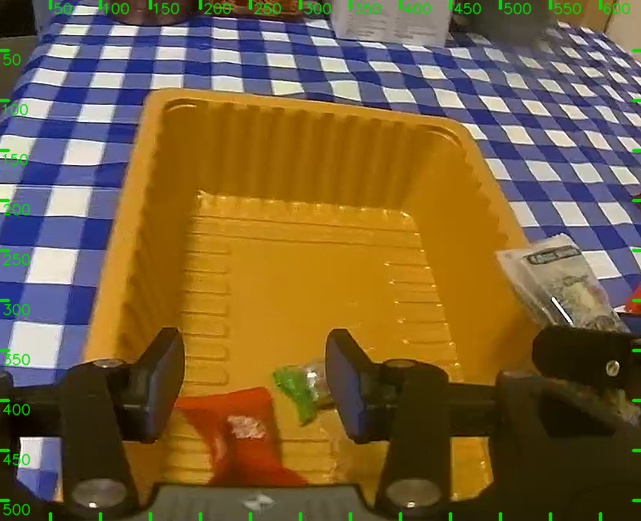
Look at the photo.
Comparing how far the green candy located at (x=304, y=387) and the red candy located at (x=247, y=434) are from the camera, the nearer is the red candy.
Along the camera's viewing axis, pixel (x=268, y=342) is 285 mm out.
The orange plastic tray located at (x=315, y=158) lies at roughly 350 mm from the camera.
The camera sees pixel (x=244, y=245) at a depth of 329 mm.
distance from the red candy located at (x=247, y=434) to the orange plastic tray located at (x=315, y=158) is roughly 198 mm
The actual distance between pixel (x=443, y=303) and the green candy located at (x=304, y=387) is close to 113 mm.
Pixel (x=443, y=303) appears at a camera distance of 325 mm.
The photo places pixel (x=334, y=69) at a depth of 514 mm.
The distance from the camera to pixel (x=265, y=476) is 203 mm.
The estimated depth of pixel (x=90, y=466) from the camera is 65 mm.
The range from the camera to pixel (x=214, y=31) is 530 mm.
